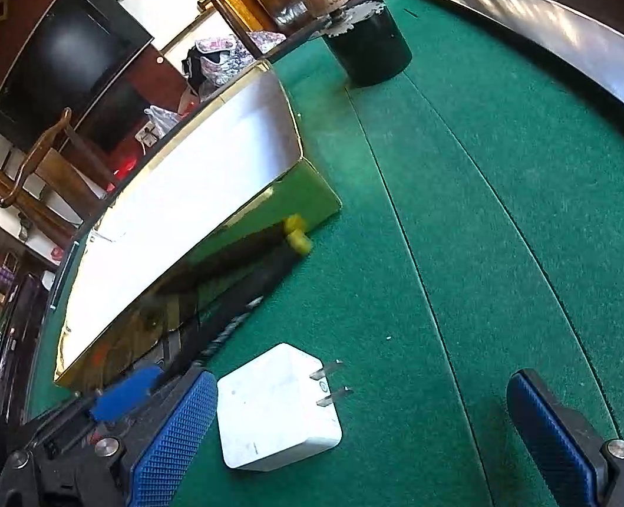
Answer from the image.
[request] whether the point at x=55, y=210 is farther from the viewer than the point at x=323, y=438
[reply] yes
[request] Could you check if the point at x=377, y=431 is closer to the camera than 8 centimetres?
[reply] no
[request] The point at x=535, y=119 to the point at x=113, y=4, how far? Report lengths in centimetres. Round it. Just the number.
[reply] 215
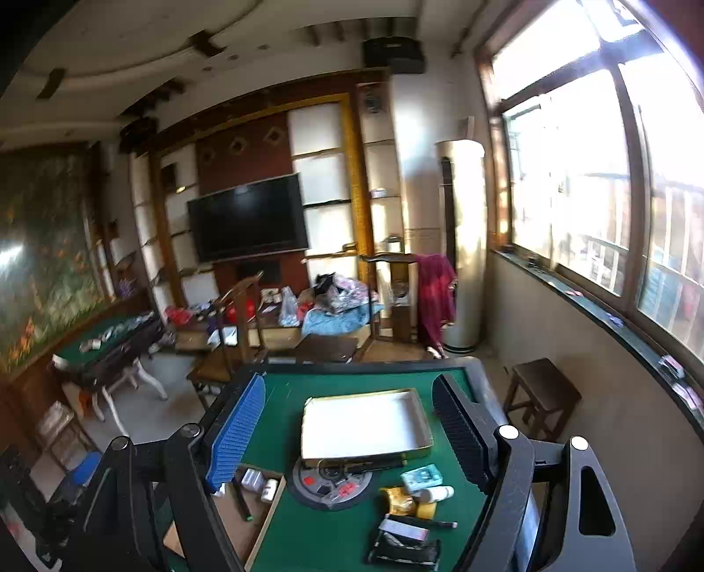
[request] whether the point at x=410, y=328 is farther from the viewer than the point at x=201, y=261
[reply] no
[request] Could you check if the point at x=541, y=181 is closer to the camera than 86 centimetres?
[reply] no
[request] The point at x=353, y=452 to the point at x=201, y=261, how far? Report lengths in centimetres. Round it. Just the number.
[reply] 252
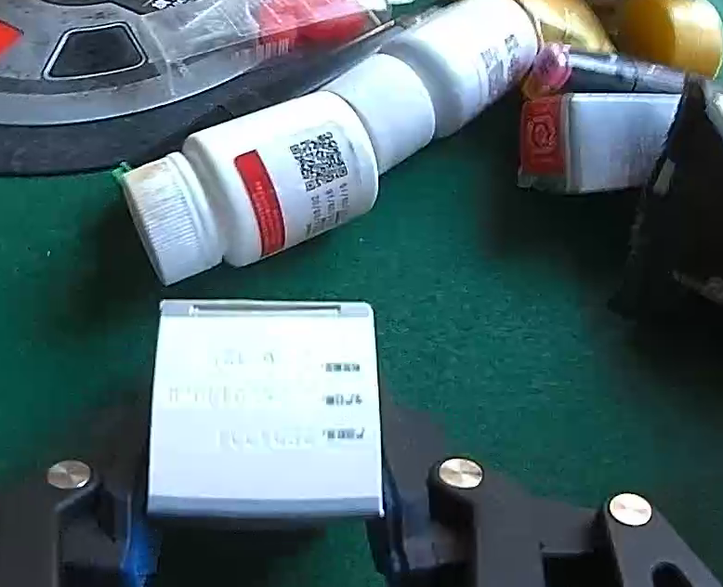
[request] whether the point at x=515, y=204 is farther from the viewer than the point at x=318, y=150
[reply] yes
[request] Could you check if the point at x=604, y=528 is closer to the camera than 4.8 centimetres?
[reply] no
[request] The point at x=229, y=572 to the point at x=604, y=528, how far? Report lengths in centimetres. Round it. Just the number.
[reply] 7
